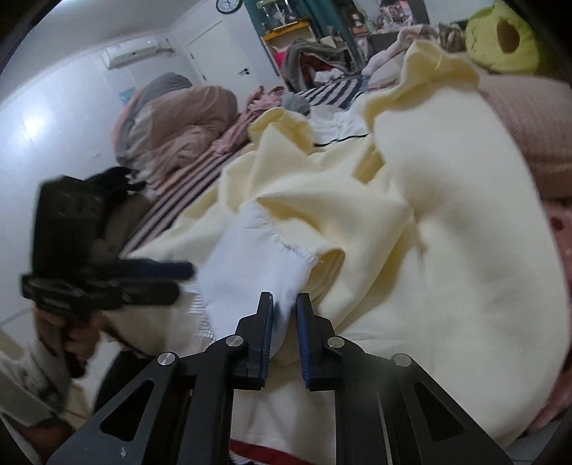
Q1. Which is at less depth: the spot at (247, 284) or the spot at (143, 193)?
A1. the spot at (247, 284)

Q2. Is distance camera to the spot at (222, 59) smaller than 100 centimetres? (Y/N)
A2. N

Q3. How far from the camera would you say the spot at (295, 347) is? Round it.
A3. 12 centimetres

